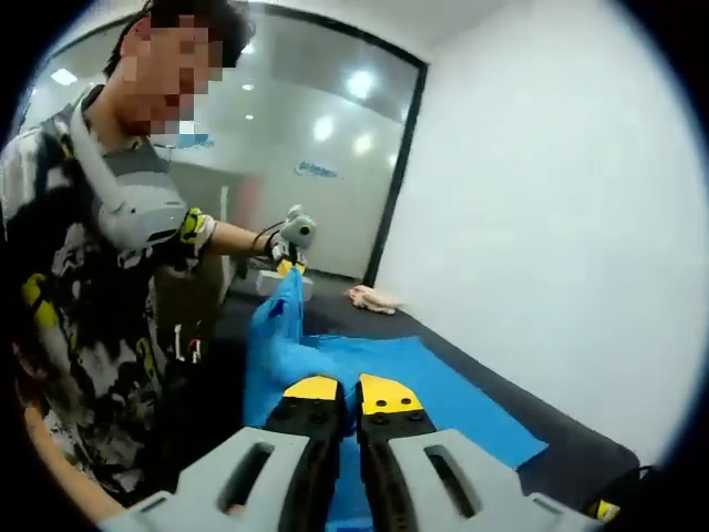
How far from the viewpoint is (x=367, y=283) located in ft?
4.26

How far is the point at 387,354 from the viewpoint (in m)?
0.51

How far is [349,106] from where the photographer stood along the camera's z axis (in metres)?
1.05

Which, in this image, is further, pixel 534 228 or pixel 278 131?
pixel 278 131

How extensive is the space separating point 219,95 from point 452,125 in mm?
1150

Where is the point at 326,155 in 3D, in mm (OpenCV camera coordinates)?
(-136, -553, 1079)

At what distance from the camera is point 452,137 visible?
2.855 feet

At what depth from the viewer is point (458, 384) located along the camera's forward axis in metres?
0.42

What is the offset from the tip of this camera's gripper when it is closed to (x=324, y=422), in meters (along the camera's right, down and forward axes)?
(-0.021, -0.002, -0.062)

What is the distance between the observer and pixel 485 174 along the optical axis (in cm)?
68.8

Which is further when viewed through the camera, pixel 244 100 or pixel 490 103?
pixel 244 100

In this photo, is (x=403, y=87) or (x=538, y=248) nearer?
(x=538, y=248)

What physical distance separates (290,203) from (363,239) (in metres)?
0.43

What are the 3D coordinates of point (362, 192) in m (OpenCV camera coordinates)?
(0.050, -0.388, 1.193)

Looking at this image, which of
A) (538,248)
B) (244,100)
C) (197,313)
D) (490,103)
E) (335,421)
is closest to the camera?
(335,421)

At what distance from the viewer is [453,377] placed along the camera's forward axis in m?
0.45

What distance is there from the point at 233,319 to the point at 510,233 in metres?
0.78

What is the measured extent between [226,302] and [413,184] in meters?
0.99

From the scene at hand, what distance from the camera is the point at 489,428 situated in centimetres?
27.1

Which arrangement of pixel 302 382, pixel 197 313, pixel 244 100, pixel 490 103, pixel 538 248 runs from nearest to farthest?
pixel 302 382 → pixel 538 248 → pixel 490 103 → pixel 244 100 → pixel 197 313

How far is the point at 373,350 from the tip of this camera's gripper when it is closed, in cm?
41.6

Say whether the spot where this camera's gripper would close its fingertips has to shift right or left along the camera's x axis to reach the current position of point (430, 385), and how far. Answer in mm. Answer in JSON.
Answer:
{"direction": "right", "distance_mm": 142}

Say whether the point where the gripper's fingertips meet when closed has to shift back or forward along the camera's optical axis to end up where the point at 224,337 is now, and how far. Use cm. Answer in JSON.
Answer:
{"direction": "forward", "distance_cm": 26.7}

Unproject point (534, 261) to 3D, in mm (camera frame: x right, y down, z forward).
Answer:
(486, -13, 491)

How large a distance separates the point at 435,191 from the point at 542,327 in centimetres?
71.3

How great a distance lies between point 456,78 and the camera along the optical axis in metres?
0.85

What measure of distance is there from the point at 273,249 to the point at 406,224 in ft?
2.51
